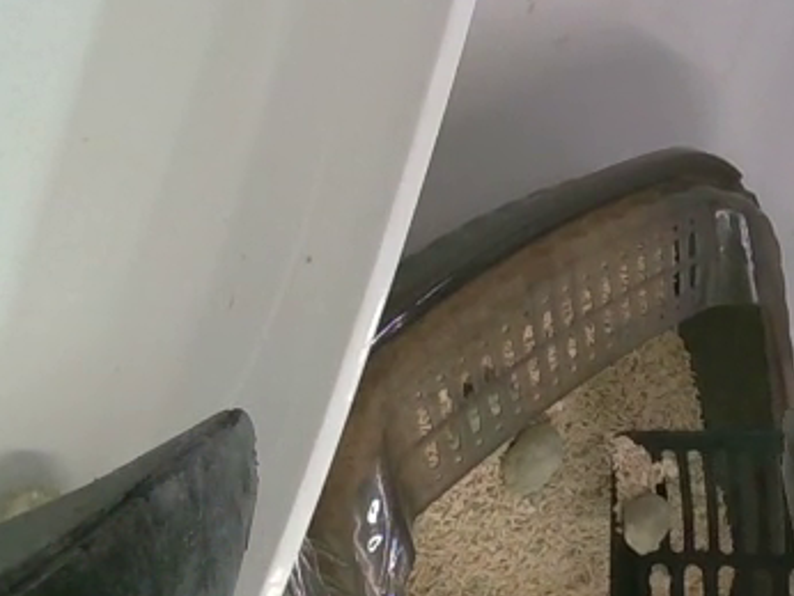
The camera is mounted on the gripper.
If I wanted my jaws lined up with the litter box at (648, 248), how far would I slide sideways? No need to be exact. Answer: Right 5 centimetres
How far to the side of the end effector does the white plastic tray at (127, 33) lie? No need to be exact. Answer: Left 12 centimetres
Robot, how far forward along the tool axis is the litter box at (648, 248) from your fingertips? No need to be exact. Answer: 17 centimetres
